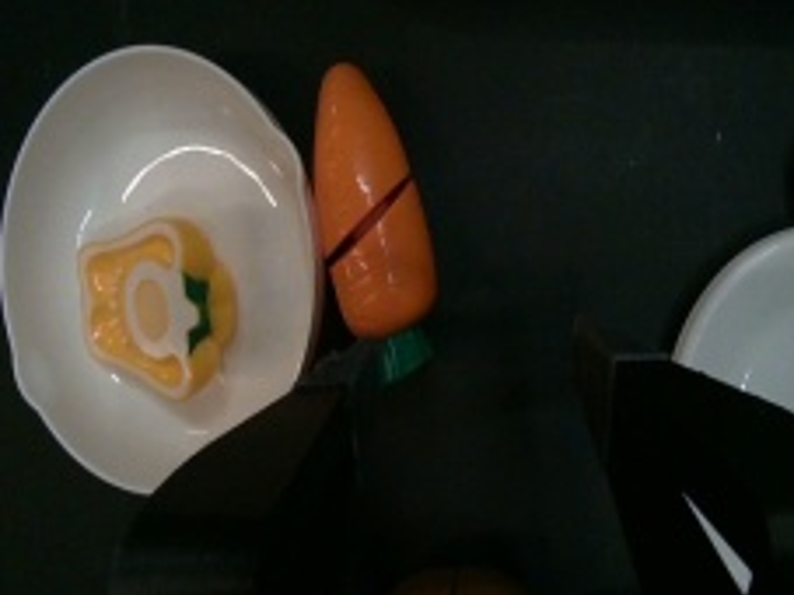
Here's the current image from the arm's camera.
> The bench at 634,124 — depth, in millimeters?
It's roughly 204 mm from the lens.
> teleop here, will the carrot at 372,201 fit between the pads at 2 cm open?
No
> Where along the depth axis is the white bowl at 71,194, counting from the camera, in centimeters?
Estimated at 20.5 cm.
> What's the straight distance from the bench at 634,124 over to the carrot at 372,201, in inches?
The distance is about 4.0 in.
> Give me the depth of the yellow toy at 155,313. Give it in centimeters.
Maybe 19.3 cm.
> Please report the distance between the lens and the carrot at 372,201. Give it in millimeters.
I'd say 175 mm.
